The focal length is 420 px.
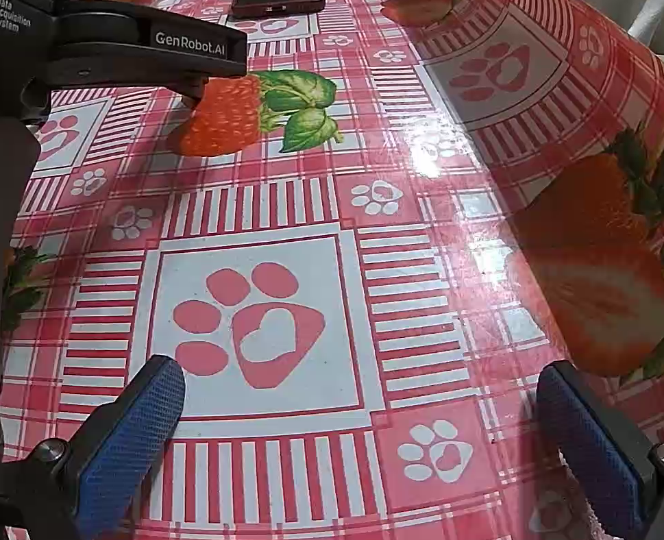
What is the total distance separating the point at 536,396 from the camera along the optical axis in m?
0.105

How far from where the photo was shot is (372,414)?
109 mm

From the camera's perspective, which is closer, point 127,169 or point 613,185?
point 613,185

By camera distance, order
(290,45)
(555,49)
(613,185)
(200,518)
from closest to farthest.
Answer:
1. (200,518)
2. (613,185)
3. (555,49)
4. (290,45)

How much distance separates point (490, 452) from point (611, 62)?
0.142 m

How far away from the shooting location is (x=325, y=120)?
7.40 inches

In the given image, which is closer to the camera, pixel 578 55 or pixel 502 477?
pixel 502 477

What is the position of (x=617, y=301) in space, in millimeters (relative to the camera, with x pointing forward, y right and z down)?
(112, 90, 12)

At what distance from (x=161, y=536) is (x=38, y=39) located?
0.411 ft

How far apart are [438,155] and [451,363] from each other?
93 mm

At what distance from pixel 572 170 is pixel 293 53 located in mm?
178

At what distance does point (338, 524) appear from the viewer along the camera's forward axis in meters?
0.090

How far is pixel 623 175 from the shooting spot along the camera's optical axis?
4.77 inches

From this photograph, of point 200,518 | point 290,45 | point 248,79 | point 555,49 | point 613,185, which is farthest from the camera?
point 290,45

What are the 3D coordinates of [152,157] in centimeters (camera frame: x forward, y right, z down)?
(17.6, -8.3, -5.0)

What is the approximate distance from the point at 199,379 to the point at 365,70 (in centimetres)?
18.4

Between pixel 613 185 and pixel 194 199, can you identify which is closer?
pixel 613 185

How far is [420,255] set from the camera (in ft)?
0.459

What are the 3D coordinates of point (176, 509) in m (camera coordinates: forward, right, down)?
(0.092, -0.041, 0.062)

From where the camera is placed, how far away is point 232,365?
119mm

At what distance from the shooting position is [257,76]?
217mm

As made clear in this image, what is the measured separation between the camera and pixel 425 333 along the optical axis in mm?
123

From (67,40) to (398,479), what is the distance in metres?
0.142
